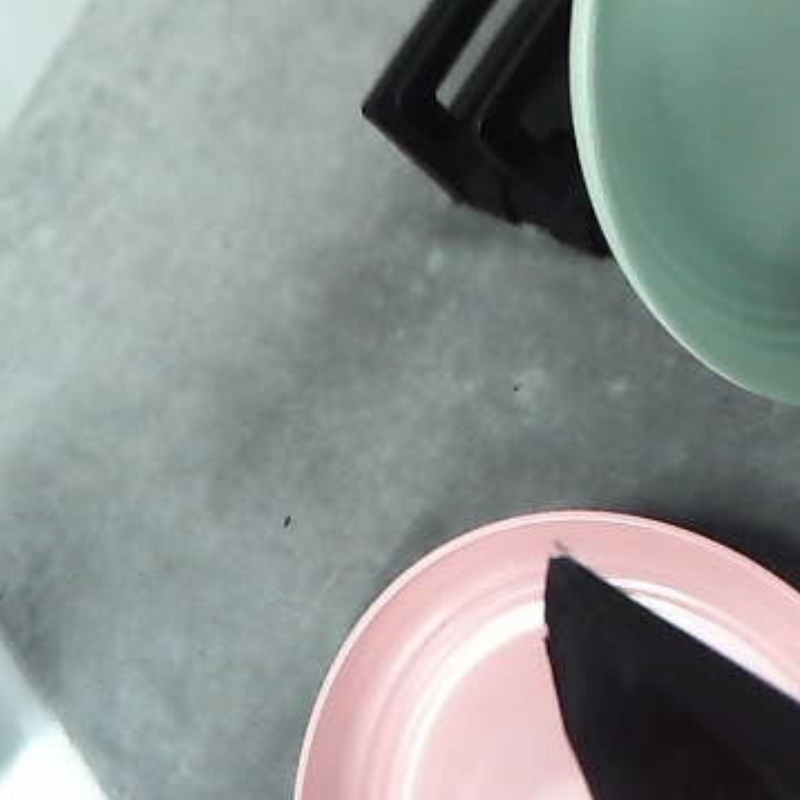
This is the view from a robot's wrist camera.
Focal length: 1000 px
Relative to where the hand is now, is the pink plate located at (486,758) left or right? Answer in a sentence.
For the pink plate located at (486,758), it's right.
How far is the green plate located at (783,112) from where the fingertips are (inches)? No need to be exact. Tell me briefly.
Approximately 8 in.
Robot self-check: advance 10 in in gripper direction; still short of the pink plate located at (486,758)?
no
